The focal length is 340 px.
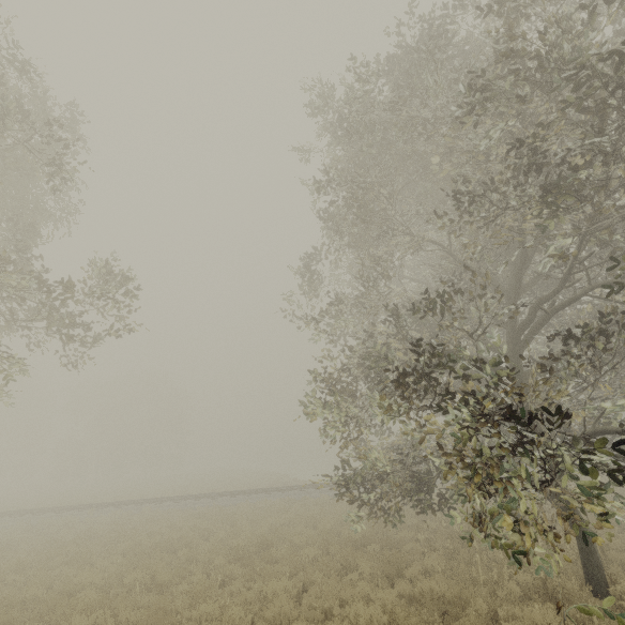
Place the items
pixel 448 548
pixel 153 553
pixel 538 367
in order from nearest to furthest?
pixel 538 367 → pixel 448 548 → pixel 153 553

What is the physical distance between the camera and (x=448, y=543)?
10.7 metres

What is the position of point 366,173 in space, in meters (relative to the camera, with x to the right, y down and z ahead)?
(1.61, -4.15, 10.35)

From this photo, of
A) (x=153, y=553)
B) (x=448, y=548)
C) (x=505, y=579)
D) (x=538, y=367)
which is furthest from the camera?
(x=153, y=553)

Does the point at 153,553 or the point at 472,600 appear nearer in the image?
the point at 472,600

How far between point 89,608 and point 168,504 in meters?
16.8

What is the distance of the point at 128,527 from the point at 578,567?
62.7 feet

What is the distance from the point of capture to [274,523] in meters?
15.8

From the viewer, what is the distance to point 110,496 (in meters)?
31.2

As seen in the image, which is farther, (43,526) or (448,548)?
(43,526)

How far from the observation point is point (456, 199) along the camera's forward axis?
7058mm

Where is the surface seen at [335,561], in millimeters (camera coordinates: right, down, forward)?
(677, 7417, 10123)

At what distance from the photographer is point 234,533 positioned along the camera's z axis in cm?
1389

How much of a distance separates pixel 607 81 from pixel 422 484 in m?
9.72

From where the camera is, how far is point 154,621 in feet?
22.7

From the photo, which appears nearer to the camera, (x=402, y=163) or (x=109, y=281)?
(x=402, y=163)

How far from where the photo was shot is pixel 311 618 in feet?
23.4
